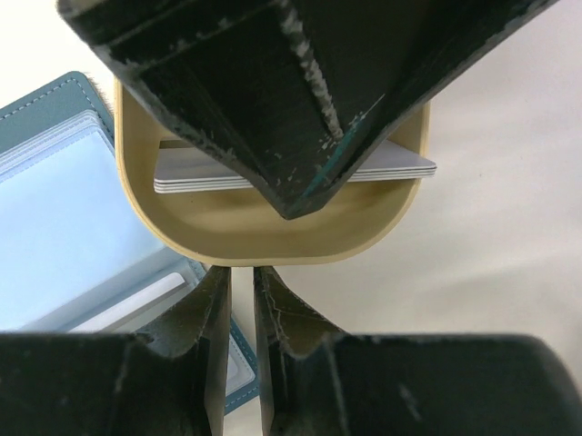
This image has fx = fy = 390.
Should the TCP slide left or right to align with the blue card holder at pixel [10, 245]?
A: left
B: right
A
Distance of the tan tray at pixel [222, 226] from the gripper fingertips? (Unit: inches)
0.6 inches
